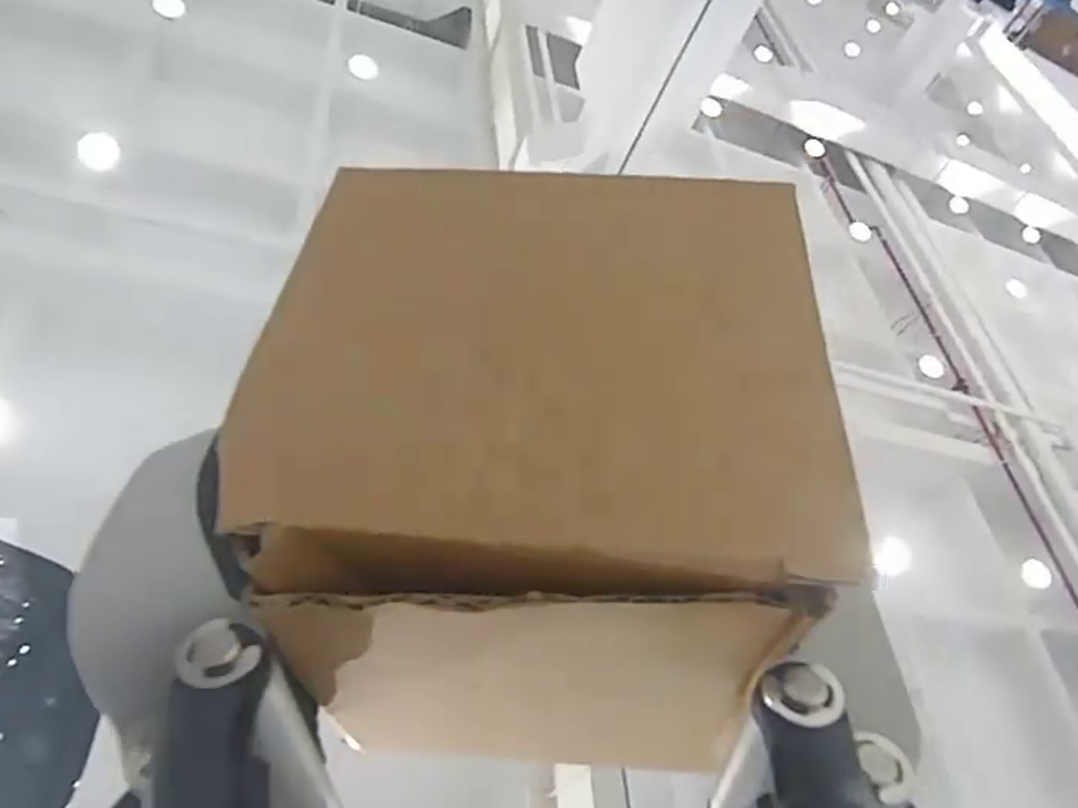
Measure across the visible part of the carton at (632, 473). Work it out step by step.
Physical size ≈ 7.7 cm
Opposite edges: (221, 457), (858, 482)
Size in pixels = √((858 - 221)² + (482 - 457)²) = 637 px
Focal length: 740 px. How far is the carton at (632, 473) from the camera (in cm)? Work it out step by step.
Distance from the camera = focal length × physical size / size in pixels = 740 × 7.7 / 637 = 8.9 cm
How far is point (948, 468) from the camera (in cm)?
660.1
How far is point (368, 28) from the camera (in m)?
6.952
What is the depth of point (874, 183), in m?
7.813
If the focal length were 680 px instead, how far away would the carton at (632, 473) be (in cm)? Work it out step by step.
Distance from the camera = focal length × physical size / size in pixels = 680 × 7.7 / 637 = 8.2 cm
